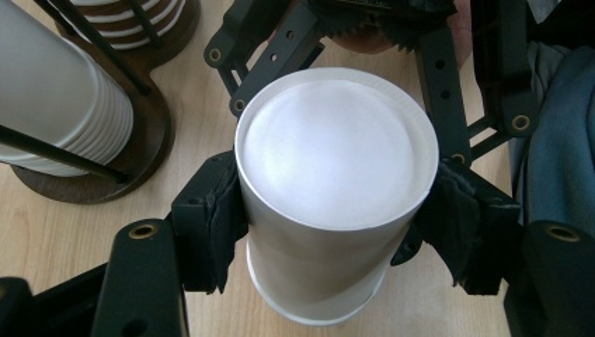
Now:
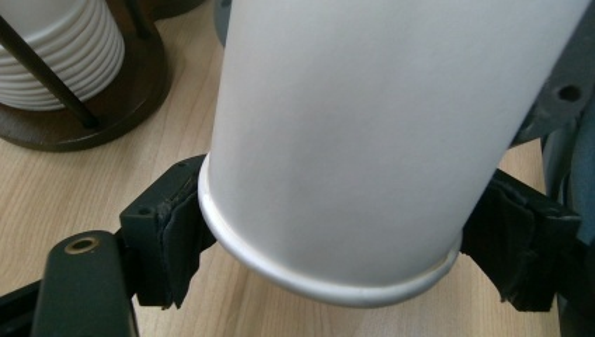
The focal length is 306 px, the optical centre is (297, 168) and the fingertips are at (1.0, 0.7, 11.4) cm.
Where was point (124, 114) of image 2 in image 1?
[144, 166]
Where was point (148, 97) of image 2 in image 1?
[162, 142]
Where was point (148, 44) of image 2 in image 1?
[150, 98]
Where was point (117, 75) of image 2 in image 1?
[130, 135]
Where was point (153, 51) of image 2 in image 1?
[156, 104]
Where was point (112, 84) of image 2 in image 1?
[129, 143]
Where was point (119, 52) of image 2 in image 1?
[130, 116]
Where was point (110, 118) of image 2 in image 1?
[135, 170]
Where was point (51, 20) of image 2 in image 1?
[75, 122]
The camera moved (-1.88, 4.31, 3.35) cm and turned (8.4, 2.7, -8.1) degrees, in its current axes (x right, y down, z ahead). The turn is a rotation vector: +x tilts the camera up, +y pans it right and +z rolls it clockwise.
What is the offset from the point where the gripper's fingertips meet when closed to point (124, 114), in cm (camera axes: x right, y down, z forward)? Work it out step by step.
Same point in image 1: (144, 166)
Lens distortion: small
With the camera's turn undone = (144, 166) rotated by (-8.4, -2.7, 8.1) degrees = (123, 188)
Parallax in y = 188 - 114 = 74 px
Pixels from centre = 188 - 168 = 20 px
Depth = (focal length · move down - pixels from centre · move ahead) / parallax = (306 · 4.31 - 20 · 3.35) / 74 = (1318.86 - 67) / 74 = 1251.86 / 74 = 16.9 cm
Right of the camera = (x - centre x) · depth / focal length = (124 - 297) · 16.9 / 306 = -9.6 cm
Down from the camera = (y - centre y) · depth / focal length = (114 - 168) · 16.9 / 306 = -3.0 cm
Offset = (right, down, depth) - fingertips = (-9.6, -3.0, 16.9) - (1.0, 0.7, 11.4) = (-10.6, -3.7, 5.5) cm
Between the fingers? no
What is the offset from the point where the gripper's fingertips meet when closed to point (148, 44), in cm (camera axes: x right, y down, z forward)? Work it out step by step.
Same point in image 1: (150, 98)
Lens distortion: small
With the camera's turn undone = (150, 98) rotated by (-8.4, -2.7, 8.1) degrees = (144, 122)
Parallax in y = 122 - 44 = 78 px
Pixels from centre = 122 - 168 = -46 px
Depth = (focal length · move down - pixels from centre · move ahead) / parallax = (306 · 4.31 - (-46) · 3.35) / 78 = (1318.86 - (-154.1)) / 78 = 1472.96 / 78 = 18.9 cm
Right of the camera ≈ -9.3 cm
Down from the camera ≈ -7.7 cm
Offset = (right, down, depth) - fingertips = (-9.3, -7.7, 18.9) - (1.0, 0.7, 11.4) = (-10.3, -8.4, 7.5) cm
Between the fingers? no
